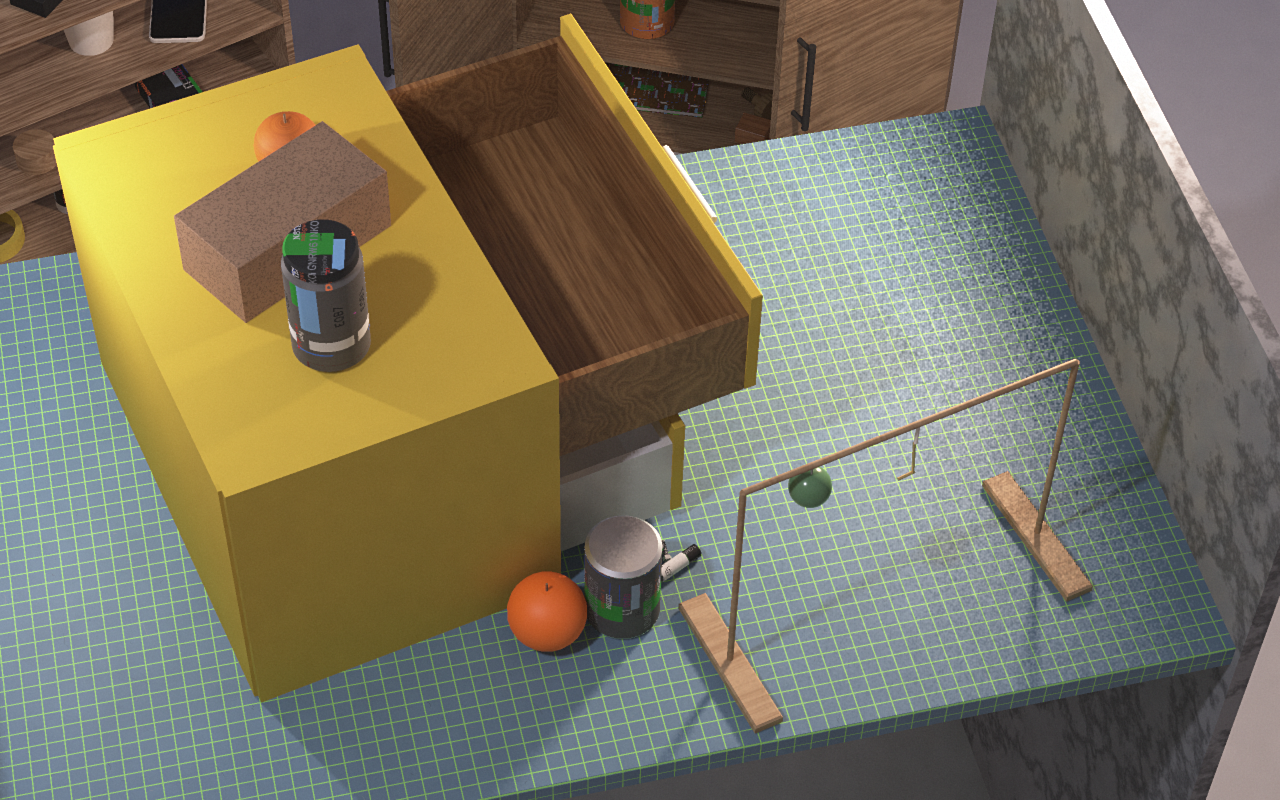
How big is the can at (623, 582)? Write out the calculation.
Actual size: about 12.5 cm
Edges: (623, 515), (623, 638)
Size in pixels = 638 - 515 = 123 px
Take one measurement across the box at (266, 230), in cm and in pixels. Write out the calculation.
Actual size: about 19.3 cm
Edges: (195, 278), (372, 161)
Size in pixels = sqrt((372 - 195)^2 + (278 - 161)^2) = 212 px
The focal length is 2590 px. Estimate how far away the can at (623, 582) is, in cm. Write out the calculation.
Depth = focal length * actual size / size in pixels = 2590 * 12.5 / 123 = 263.2 cm
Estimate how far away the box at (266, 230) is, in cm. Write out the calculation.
Depth = focal length * actual size / size in pixels = 2590 * 19.3 / 212 = 235.8 cm
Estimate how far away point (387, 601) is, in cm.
244.3
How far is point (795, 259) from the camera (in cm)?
284.5
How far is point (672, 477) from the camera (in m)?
2.56
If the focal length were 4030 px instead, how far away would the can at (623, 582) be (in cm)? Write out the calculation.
Depth = focal length * actual size / size in pixels = 4030 * 12.5 / 123 = 409.6 cm
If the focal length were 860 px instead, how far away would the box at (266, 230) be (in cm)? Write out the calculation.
Depth = focal length * actual size / size in pixels = 860 * 19.3 / 212 = 78.3 cm
